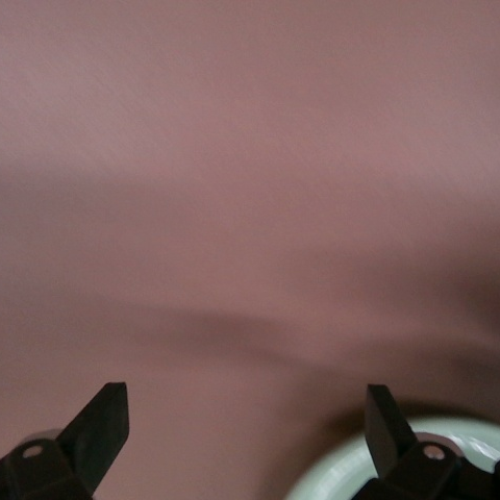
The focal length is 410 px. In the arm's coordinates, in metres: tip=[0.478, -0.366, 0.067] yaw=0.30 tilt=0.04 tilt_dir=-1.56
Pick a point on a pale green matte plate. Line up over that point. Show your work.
Pale green matte plate: pixel (344, 471)
Where the gripper would land: (256, 343)
Gap right in the picture ~ 0.052 m
Gap up in the picture ~ -0.082 m
Picture right, in the arm's axes = (cos(yaw), sin(yaw)) = (cos(0.30), sin(0.30)) = (0.955, 0.296)
Picture up, in the arm's axes = (-sin(yaw), cos(yaw)) = (-0.296, 0.955)
Move = gap right * picture right + gap up * picture up = 0.052 * (0.955, 0.296) + (-0.082) * (-0.296, 0.955) = (0.074, -0.063) m
Goal = tip + move = (0.478, -0.366) + (0.074, -0.063) = (0.552, -0.429) m
Length of the move = sqrt(0.074**2 + (-0.063)**2) = 0.097 m
Lined up to begin with (within 0.02 m)? 0.097 >= 0.02, so no
